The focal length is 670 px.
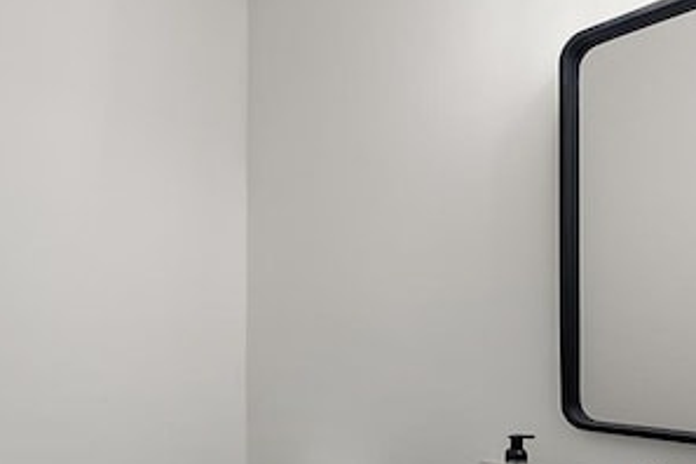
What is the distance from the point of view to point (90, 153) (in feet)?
6.48

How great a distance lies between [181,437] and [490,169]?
4.15 feet

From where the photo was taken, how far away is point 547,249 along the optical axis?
138cm

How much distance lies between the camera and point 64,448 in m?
1.81

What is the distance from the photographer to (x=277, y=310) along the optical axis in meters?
2.10

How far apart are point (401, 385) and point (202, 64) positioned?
4.11 feet

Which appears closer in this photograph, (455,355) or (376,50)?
(455,355)

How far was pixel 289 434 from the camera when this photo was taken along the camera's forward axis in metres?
2.00

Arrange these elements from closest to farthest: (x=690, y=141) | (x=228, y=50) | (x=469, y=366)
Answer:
(x=690, y=141)
(x=469, y=366)
(x=228, y=50)

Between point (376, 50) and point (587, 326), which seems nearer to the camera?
point (587, 326)

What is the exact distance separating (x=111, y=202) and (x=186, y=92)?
446mm

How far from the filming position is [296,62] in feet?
6.99

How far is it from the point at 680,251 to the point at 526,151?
391mm

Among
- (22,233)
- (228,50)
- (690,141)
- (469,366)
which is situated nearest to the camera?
(690,141)

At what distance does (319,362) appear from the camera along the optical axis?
191cm

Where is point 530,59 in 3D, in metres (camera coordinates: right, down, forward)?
(0.38, -0.35, 1.45)

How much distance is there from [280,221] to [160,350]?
54 centimetres

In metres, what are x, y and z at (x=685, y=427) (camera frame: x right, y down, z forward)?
(0.58, 0.34, 1.12)

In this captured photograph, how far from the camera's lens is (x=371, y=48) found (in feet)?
6.09

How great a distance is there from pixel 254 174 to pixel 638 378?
144 centimetres

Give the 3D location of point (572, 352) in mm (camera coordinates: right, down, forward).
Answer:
(437, 239, 1282)

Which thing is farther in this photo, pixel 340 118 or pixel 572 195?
pixel 340 118

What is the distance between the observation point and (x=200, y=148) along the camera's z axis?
221 centimetres
